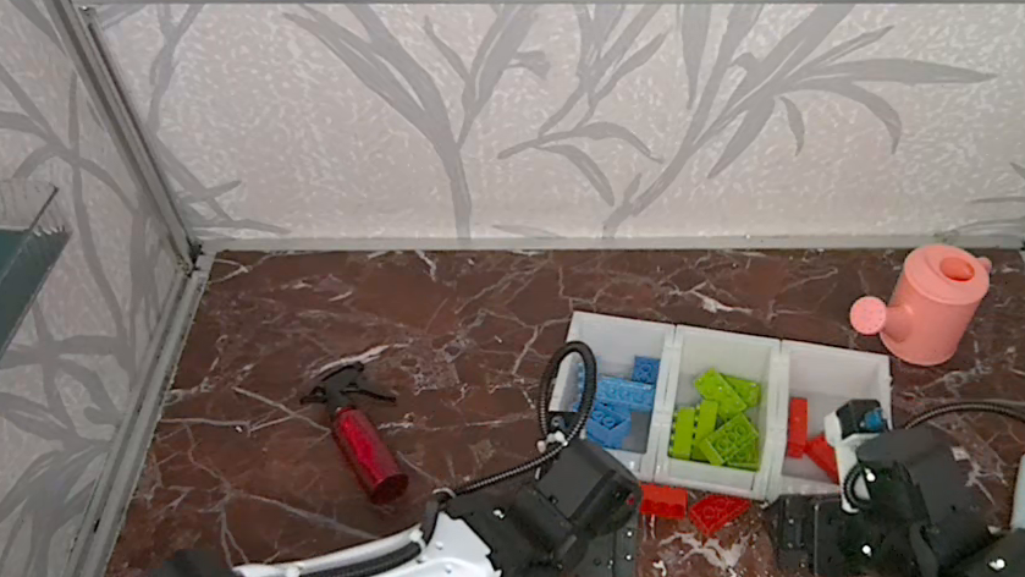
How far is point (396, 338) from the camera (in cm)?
113.3
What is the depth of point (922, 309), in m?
1.043
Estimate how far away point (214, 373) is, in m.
1.100
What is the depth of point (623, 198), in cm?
122.2
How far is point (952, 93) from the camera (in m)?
1.101
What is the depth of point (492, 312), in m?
1.161
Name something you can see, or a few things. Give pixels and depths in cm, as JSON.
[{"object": "red lego by bin", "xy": [710, 515], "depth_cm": 95.3}, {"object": "red lego", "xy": [798, 424], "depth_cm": 101.2}, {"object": "green lego near bottle", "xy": [684, 421], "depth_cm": 101.3}, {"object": "green lego", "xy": [707, 448], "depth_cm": 96.8}, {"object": "green lego", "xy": [714, 385], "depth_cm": 105.8}, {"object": "green lego", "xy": [737, 443], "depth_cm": 98.2}]
